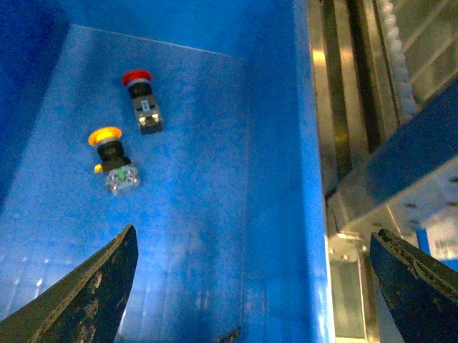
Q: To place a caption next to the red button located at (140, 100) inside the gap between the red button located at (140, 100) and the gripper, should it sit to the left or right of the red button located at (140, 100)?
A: right
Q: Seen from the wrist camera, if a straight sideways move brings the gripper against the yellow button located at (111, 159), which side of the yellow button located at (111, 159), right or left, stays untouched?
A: left
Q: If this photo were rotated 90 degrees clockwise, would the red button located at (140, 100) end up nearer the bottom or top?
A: top
